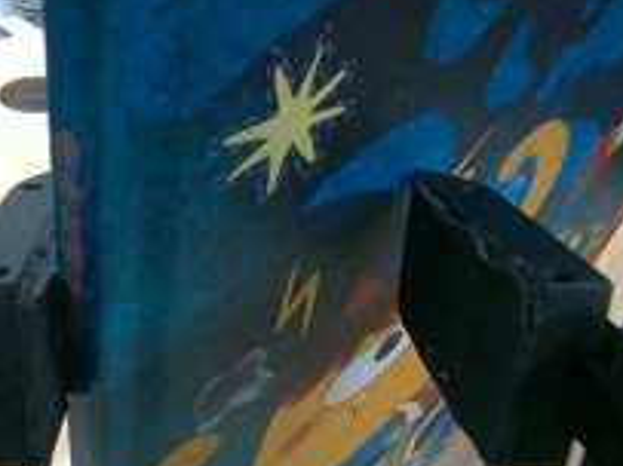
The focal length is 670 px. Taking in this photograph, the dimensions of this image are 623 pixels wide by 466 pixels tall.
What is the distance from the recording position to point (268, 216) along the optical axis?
7.9 centimetres

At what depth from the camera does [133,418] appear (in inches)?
3.15

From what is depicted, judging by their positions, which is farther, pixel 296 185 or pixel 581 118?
pixel 581 118

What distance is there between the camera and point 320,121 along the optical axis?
0.077 metres

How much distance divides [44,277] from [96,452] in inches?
0.98

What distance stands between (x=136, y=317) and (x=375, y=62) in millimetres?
40

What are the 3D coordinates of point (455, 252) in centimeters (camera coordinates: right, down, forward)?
(1.8, 0.3, 9.2)

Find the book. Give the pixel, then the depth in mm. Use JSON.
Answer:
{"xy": [354, 93], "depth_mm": 79}

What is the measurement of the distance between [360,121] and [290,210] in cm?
1.4

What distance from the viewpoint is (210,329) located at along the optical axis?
0.269ft

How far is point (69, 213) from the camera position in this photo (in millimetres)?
64

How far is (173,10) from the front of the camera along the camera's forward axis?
53mm

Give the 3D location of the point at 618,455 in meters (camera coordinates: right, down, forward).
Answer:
(0.031, 0.023, 0.074)

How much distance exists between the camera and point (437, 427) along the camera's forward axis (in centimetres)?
22.6

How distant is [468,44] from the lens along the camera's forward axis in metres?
0.094

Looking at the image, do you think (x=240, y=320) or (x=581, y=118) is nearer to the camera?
(x=240, y=320)
